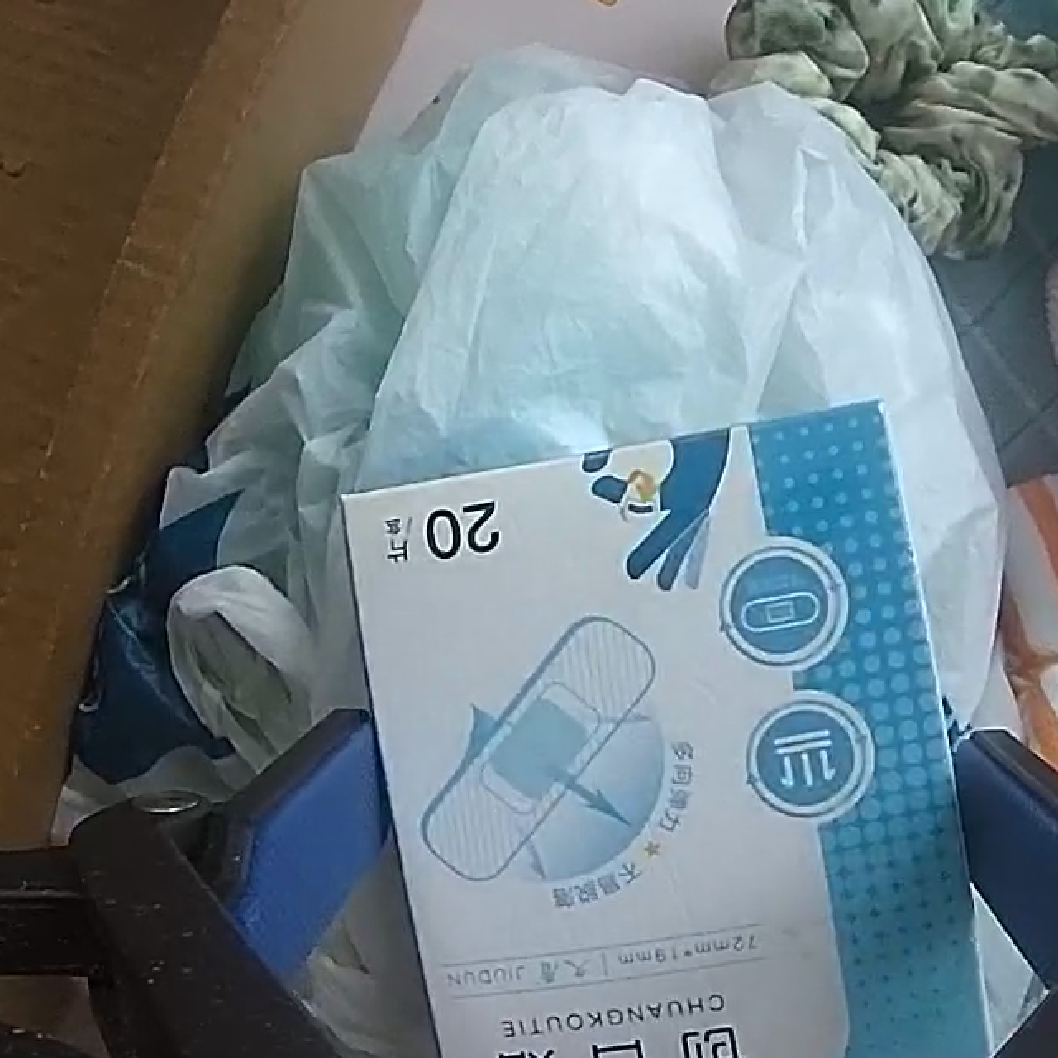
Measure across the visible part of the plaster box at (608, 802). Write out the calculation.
True size ~ 6.3 cm
Endpoints: (395, 838), (951, 745)
Size in pixels = sqrt((951 - 395)**2 + (838 - 745)**2) = 564 px
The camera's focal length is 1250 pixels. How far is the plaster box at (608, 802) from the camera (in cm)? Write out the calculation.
Depth = focal length * true size / size in pixels = 1250 * 6.3 / 564 = 14.0 cm
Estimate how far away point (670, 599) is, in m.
0.137
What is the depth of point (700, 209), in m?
0.184
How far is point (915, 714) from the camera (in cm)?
13.5
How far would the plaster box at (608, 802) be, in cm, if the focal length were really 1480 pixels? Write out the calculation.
Depth = focal length * true size / size in pixels = 1480 * 6.3 / 564 = 16.5 cm
